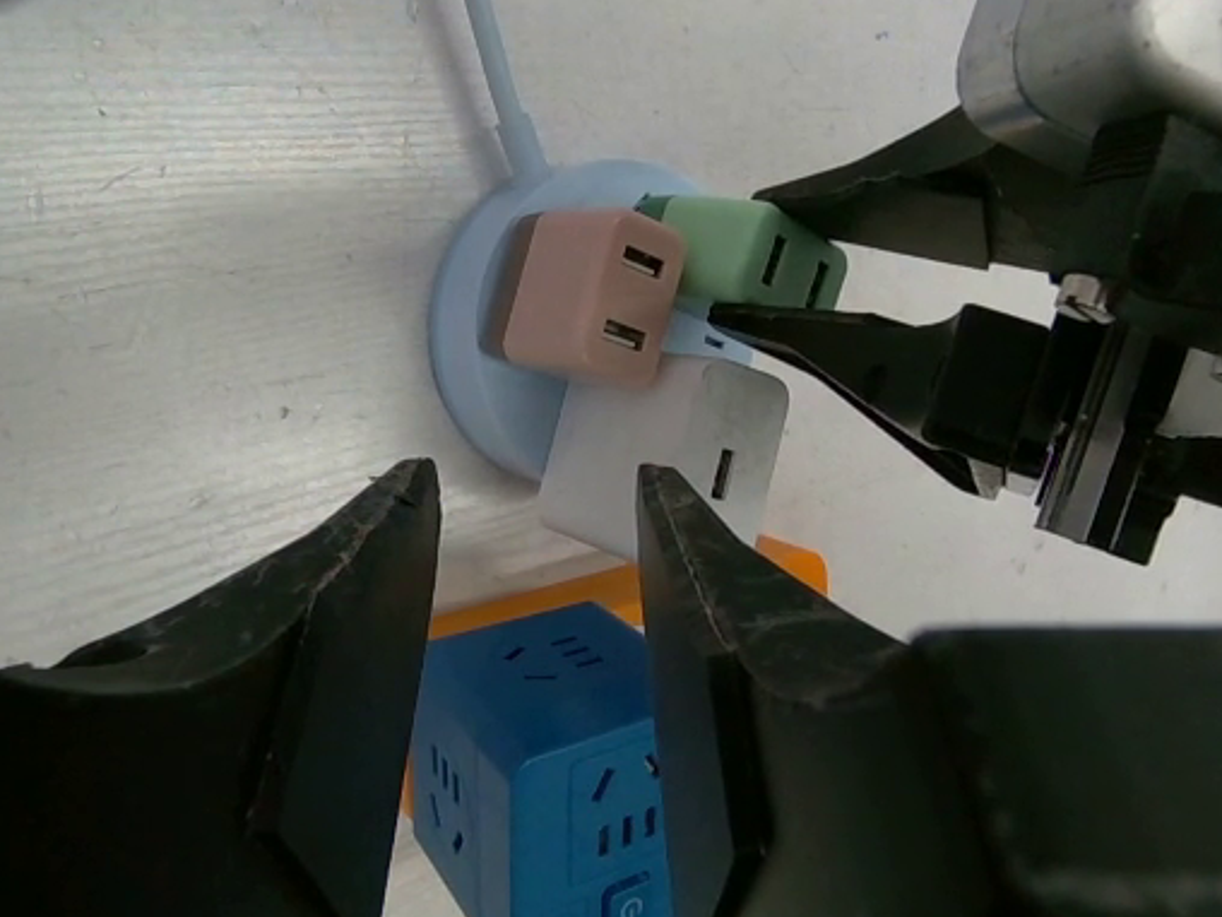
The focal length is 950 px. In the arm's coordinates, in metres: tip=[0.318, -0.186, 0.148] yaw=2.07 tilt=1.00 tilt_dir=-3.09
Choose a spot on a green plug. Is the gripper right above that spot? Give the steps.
Green plug: at (756, 256)
Spot straight below the gripper: (291, 430)
Gap right in the picture ~ 0.086 m
Gap up in the picture ~ 0.044 m
Picture right, in the arm's axes = (cos(yaw), sin(yaw)) = (cos(2.07), sin(2.07)) = (-0.479, 0.878)
Picture up, in the arm's axes = (-sin(yaw), cos(yaw)) = (-0.878, -0.479)
Move = gap right * picture right + gap up * picture up = 0.086 * (-0.479, 0.878) + 0.044 * (-0.878, -0.479) = (-0.080, 0.054) m
New position = tip + move = (0.318, -0.186) + (-0.080, 0.054) = (0.238, -0.132) m
Length of the move = sqrt((-0.080)**2 + 0.054**2) = 0.097 m
Lined up (within 0.02 m)? 0.097 >= 0.02, so no
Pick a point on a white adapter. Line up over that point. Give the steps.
White adapter: at (708, 419)
Spot straight below the gripper: (291, 430)
Gap right in the picture ~ 0.074 m
Gap up in the picture ~ 0.005 m
Picture right, in the arm's axes = (cos(yaw), sin(yaw)) = (cos(2.07), sin(2.07)) = (-0.479, 0.878)
Picture up, in the arm's axes = (-sin(yaw), cos(yaw)) = (-0.878, -0.479)
Move = gap right * picture right + gap up * picture up = 0.074 * (-0.479, 0.878) + 0.005 * (-0.878, -0.479) = (-0.040, 0.063) m
New position = tip + move = (0.318, -0.186) + (-0.040, 0.063) = (0.278, -0.123) m
Length of the move = sqrt((-0.040)**2 + 0.063**2) = 0.075 m
Lined up to begin with (within 0.02 m)? 0.075 >= 0.02, so no
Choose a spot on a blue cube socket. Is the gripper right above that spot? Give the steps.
Blue cube socket: at (530, 744)
Spot straight below the gripper: (291, 430)
Gap right in the picture ~ 0.025 m
Gap up in the picture ~ -0.063 m
Picture right, in the arm's axes = (cos(yaw), sin(yaw)) = (cos(2.07), sin(2.07)) = (-0.479, 0.878)
Picture up, in the arm's axes = (-sin(yaw), cos(yaw)) = (-0.878, -0.479)
Move = gap right * picture right + gap up * picture up = 0.025 * (-0.479, 0.878) + (-0.063) * (-0.878, -0.479) = (0.043, 0.052) m
New position = tip + move = (0.318, -0.186) + (0.043, 0.052) = (0.361, -0.134) m
Length of the move = sqrt(0.043**2 + 0.052**2) = 0.067 m
Lined up (within 0.02 m)? 0.067 >= 0.02, so no
